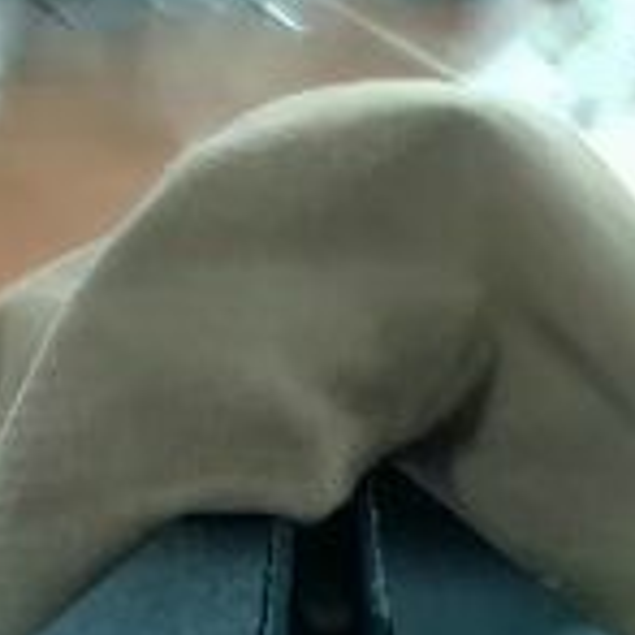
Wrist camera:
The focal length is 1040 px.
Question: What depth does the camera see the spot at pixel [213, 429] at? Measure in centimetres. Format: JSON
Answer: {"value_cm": 9.6}

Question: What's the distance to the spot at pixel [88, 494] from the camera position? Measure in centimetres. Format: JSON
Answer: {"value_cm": 9.5}

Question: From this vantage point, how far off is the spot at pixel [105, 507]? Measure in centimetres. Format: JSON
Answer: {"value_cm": 9.5}

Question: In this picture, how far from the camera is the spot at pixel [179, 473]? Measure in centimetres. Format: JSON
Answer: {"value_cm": 9.5}

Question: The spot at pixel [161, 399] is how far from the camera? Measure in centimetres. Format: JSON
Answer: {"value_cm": 9.6}

